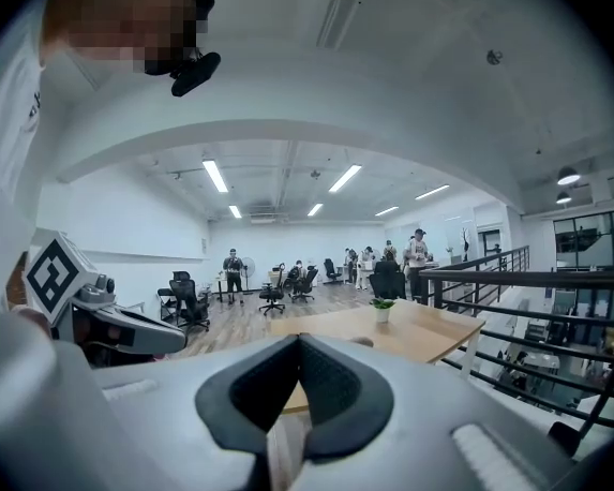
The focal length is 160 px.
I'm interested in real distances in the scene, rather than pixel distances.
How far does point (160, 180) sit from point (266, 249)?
3937mm

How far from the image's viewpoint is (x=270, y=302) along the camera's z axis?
402.8 centimetres

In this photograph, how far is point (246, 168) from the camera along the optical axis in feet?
11.53

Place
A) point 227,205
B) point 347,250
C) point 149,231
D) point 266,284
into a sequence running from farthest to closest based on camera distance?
point 347,250 > point 227,205 > point 266,284 > point 149,231

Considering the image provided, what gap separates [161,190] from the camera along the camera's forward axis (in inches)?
111.25

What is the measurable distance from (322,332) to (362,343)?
0.32 metres

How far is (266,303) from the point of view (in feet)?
14.02

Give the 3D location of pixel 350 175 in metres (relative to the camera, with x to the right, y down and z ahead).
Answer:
(0.912, -1.453, 3.168)

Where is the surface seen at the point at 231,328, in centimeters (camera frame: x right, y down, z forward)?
(-139.7, 155.4, 263.9)

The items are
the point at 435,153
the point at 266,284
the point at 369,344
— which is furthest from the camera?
the point at 266,284

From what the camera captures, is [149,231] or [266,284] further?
[266,284]

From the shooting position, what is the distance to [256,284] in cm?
565.8

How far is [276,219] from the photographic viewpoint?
19.463 ft

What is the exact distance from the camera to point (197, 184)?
3654 mm

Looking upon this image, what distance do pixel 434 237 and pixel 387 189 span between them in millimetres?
2423

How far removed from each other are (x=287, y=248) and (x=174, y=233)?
3737 mm

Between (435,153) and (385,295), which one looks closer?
(435,153)

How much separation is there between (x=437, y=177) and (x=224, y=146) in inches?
248.67

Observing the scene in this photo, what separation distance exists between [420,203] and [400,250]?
2.02 metres

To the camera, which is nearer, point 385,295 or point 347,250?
point 385,295

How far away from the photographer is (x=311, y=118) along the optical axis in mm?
1015

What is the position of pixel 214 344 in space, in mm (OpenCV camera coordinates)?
(-1418, 1533, 2038)

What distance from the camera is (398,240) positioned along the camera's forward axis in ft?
20.39
